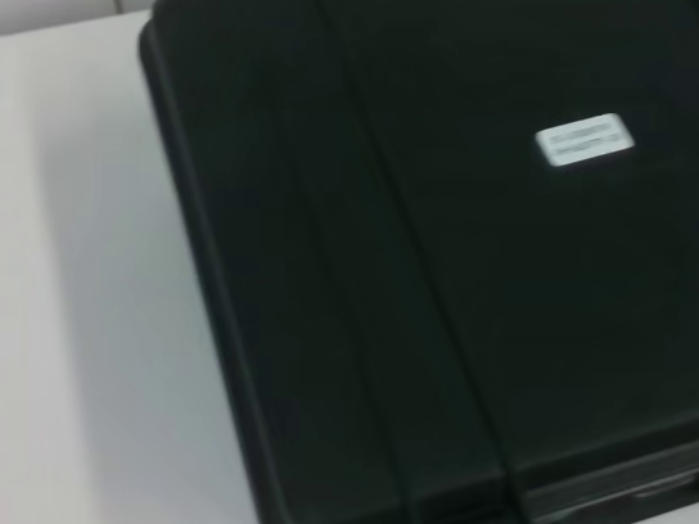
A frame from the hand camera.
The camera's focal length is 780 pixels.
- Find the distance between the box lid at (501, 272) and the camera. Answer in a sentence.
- The camera is separated from the box lid at (501, 272) by 23.9 cm.
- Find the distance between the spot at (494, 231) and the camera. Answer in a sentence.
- The camera is separated from the spot at (494, 231) by 24.5 cm.
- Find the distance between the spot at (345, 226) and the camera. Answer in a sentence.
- The camera is separated from the spot at (345, 226) by 24.5 cm.
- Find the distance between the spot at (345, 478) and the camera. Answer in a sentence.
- The camera is separated from the spot at (345, 478) by 20.9 cm.
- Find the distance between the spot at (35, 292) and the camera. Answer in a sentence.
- The camera is separated from the spot at (35, 292) by 35.0 cm.
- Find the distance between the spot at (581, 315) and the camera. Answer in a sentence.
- The camera is separated from the spot at (581, 315) by 23.4 cm.
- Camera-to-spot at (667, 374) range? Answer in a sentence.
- In camera coordinates, the spot at (667, 374) has a depth of 22.7 cm.
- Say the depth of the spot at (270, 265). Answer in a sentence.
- Seen from the camera, the spot at (270, 265) lies at a depth of 23.8 cm.
